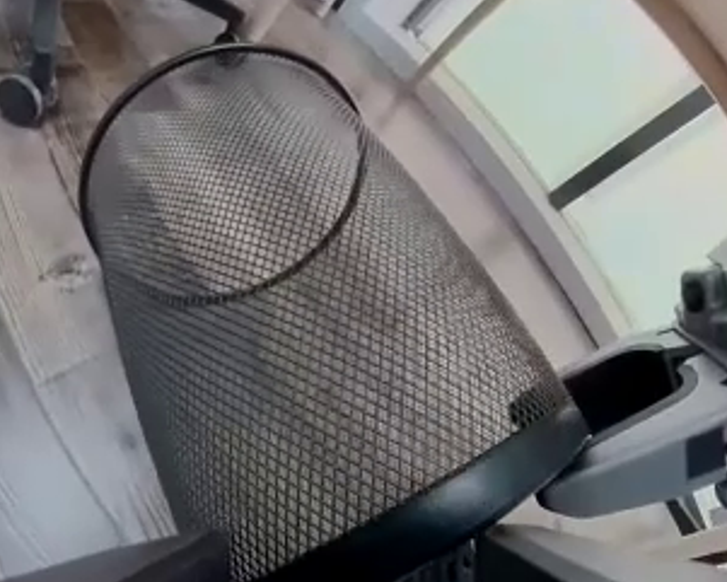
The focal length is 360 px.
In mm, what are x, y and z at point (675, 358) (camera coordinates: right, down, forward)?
(161, 29, 152)

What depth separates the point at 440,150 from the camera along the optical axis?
3.354 ft

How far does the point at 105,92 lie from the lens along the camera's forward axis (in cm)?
41.4

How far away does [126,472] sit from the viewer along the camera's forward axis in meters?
0.23

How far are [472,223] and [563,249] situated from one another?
39.4 cm

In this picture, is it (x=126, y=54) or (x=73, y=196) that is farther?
(x=126, y=54)

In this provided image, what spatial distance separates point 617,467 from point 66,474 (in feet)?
1.10

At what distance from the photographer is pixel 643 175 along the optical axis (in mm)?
1108

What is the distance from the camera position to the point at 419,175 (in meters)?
0.84

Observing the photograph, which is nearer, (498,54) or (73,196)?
(73,196)

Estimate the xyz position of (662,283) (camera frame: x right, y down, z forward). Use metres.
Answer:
(1.125, -0.064, 1.156)

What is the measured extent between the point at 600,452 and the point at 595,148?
1.44 meters

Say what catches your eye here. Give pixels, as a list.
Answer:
- wastebasket [298, 339]

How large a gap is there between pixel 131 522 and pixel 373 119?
0.89 metres

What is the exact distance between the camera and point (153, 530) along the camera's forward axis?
212mm

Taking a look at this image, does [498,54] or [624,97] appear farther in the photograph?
[498,54]

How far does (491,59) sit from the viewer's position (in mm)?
1295

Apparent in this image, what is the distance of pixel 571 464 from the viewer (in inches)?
4.72
